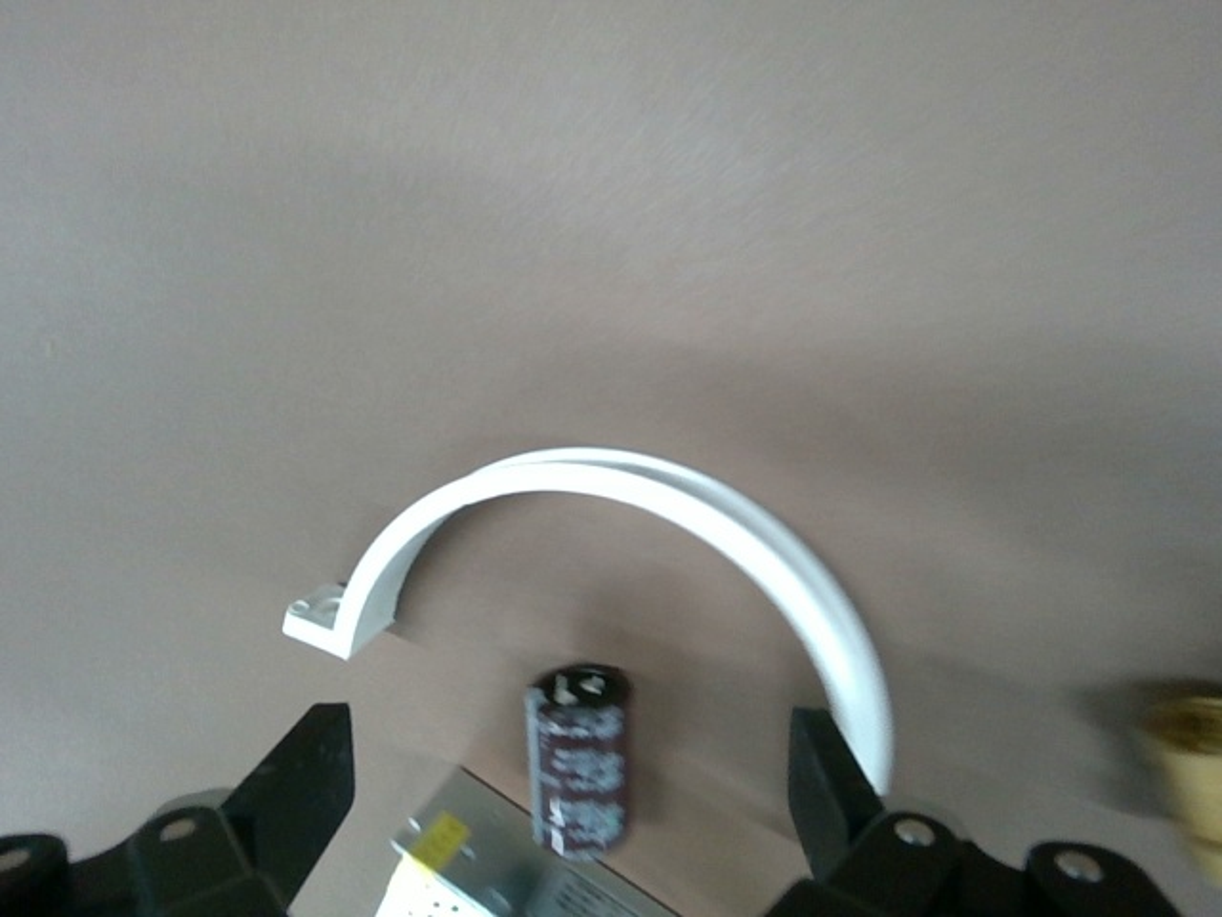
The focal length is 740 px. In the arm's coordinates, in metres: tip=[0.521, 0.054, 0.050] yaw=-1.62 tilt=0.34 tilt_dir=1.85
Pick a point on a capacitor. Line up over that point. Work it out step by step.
Capacitor: at (583, 755)
Spot straight below the gripper: (643, 641)
Offset right in the image ≈ -0.010 m
Offset up in the image ≈ -0.024 m
Image right, in the arm's axes = (cos(yaw), sin(yaw)) = (cos(-1.62), sin(-1.62)) = (-0.049, -0.999)
Image up, in the arm's axes = (-sin(yaw), cos(yaw)) = (0.999, -0.049)
Move = offset right × image right + offset up × image up = -0.010 × (-0.049, -0.999) + (-0.024) × (0.999, -0.049) = (-0.023, 0.011) m
Target = tip + move = (0.521, 0.054) + (-0.023, 0.011) = (0.498, 0.065) m
Distance to move = √((-0.023)² + 0.011²) = 0.025 m
Lined up to begin with (within 0.02 m)? 0.025 ≥ 0.02, so no
